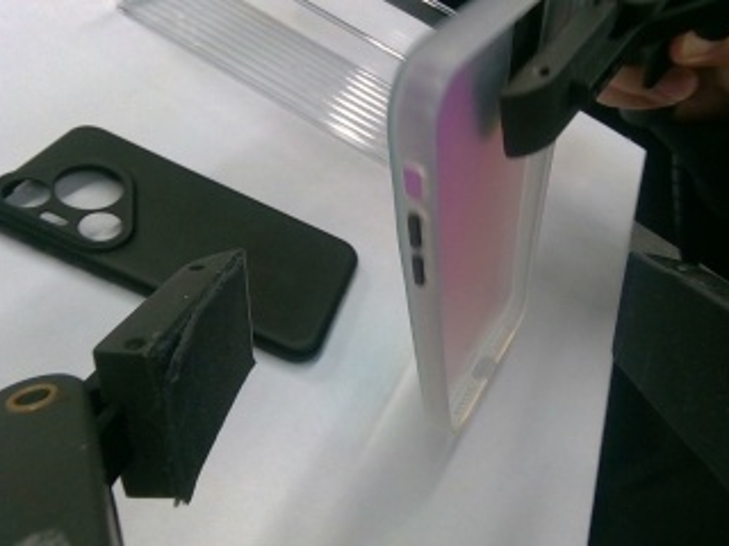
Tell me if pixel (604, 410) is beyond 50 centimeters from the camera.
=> No
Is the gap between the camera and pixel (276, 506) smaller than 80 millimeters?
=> No
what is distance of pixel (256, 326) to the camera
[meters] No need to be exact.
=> 0.22 meters
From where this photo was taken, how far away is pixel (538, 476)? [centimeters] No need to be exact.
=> 23 centimeters
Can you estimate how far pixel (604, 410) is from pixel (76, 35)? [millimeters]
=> 390 millimeters
